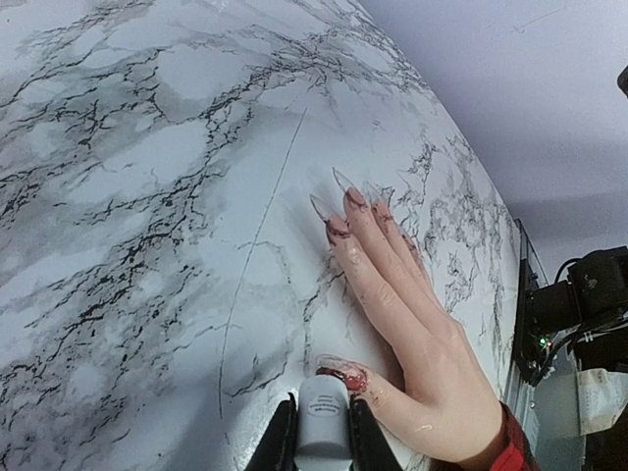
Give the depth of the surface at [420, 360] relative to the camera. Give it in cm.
14.8 cm
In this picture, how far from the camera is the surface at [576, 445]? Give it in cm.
42.2 cm
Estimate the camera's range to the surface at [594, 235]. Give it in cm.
48.6 cm
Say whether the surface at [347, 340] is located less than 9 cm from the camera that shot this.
no
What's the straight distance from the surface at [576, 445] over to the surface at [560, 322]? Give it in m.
0.378 m
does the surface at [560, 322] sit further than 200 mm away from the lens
yes
